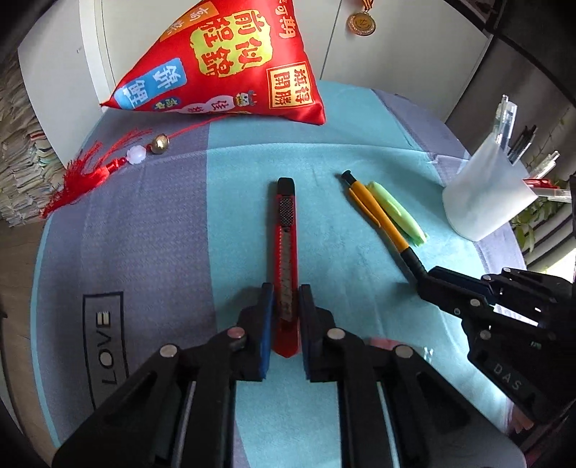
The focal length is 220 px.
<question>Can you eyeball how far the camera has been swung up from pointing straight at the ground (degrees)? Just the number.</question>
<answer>29</answer>
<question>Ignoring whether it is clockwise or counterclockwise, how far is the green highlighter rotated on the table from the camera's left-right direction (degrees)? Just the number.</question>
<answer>48</answer>
